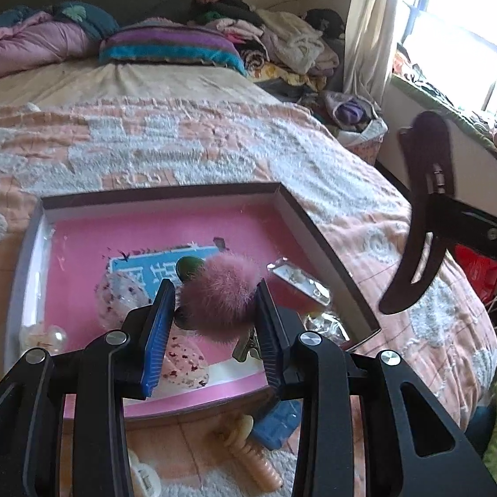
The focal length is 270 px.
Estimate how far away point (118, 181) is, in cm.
35.2
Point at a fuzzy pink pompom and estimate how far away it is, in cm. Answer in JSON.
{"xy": [217, 296], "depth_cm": 10.3}
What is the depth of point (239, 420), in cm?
15.6
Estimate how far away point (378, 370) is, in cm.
6.0
